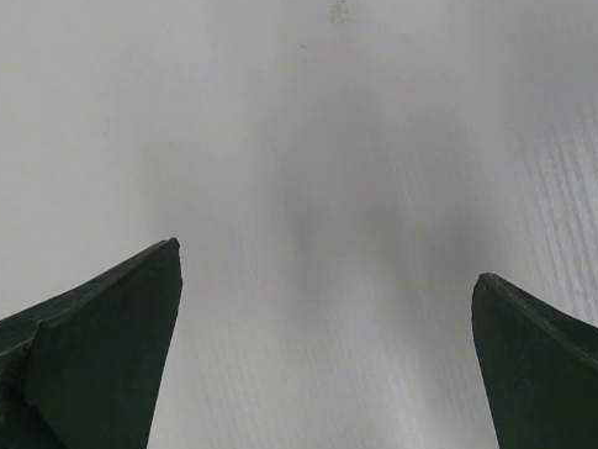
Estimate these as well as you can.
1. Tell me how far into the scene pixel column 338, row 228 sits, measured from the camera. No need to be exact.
232mm
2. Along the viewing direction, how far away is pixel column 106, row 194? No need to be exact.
269mm
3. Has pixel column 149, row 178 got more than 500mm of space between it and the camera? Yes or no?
No
